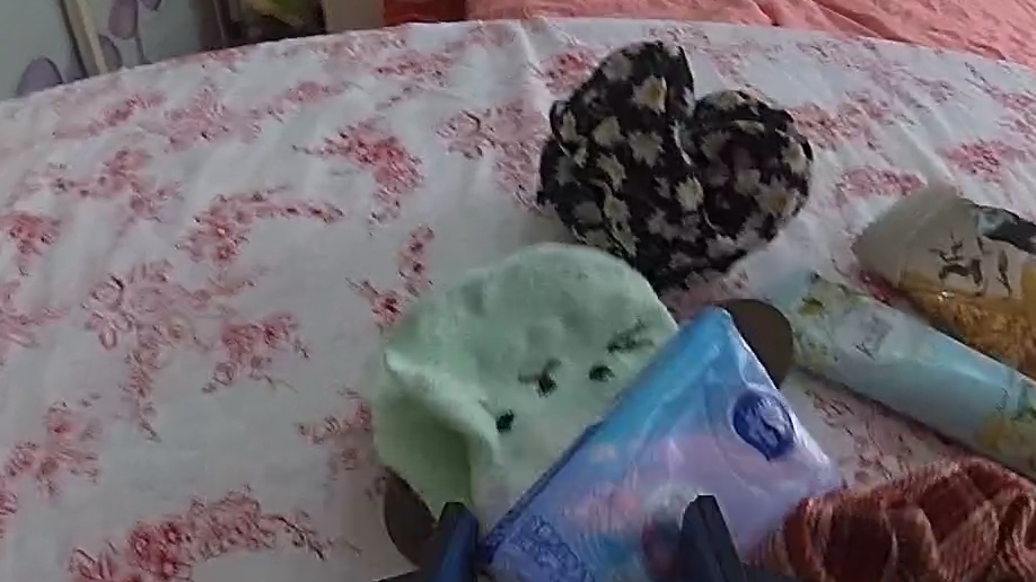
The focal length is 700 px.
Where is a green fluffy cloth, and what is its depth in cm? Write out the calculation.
Pixel: (497, 370)
Edges: (392, 474), (612, 255)
Span in pixels = √((612 − 392)² + (474 − 255)²) = 310 px
Actual span ≈ 6.7 cm
Distance = focal length × actual span / span in pixels = 700 × 6.7 / 310 = 15.1 cm
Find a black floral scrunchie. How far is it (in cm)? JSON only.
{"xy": [677, 167], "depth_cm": 16.9}
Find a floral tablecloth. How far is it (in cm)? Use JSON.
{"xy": [23, 347], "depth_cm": 18.2}
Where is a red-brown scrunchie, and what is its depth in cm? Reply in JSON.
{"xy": [959, 562], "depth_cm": 11.9}
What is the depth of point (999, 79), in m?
0.34
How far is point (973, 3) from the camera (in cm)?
123.1
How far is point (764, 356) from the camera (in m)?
0.17
